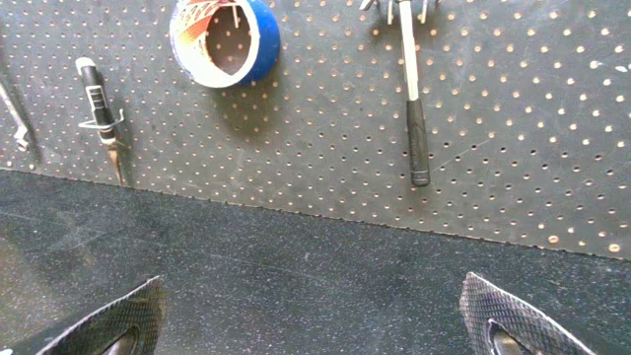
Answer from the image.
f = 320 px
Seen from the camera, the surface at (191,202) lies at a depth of 43.5 centimetres.
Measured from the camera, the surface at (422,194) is 34.8 centimetres away.
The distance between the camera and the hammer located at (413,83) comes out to 30.0 centimetres.
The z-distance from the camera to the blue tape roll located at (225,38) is 33.8 centimetres.
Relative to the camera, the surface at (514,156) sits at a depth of 30.5 centimetres.
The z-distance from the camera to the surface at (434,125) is 31.5 centimetres.
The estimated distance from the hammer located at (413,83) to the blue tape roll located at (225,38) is 19.8 centimetres.
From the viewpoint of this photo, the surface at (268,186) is 40.2 centimetres away.
